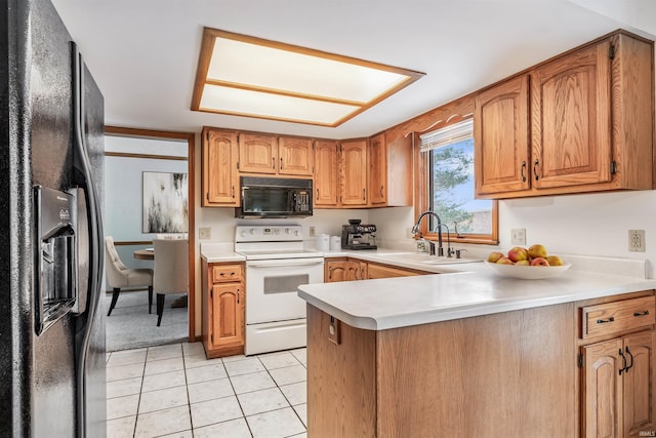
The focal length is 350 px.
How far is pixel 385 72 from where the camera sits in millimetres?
2250

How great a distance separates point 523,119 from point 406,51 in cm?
85

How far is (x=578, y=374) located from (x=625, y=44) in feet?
5.21

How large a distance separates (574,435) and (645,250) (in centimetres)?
101

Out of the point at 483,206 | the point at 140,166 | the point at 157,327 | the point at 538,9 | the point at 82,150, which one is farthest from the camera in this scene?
the point at 140,166

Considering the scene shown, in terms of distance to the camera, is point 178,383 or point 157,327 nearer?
point 178,383

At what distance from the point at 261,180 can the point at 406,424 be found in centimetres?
282

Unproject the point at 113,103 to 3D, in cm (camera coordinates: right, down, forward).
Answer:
(-166, -90, 274)

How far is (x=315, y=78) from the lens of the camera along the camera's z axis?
7.63ft

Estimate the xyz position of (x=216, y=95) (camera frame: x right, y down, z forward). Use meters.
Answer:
(-0.82, -0.91, 2.62)

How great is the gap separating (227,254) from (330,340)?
2.35 metres

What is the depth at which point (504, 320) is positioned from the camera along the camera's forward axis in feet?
4.43

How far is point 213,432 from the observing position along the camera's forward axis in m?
2.04

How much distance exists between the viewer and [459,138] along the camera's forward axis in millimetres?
3109

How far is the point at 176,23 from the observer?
166cm

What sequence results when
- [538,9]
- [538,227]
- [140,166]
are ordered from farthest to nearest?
[140,166]
[538,227]
[538,9]

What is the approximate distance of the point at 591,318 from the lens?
1.56 metres

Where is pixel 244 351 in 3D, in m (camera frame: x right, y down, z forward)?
(-0.77, 1.21, 3.25)

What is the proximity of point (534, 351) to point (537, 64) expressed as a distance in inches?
64.2

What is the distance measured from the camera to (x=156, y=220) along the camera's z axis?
616cm

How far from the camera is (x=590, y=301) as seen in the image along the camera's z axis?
158 centimetres

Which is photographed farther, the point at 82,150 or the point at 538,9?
the point at 538,9

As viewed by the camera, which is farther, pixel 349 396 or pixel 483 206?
pixel 483 206
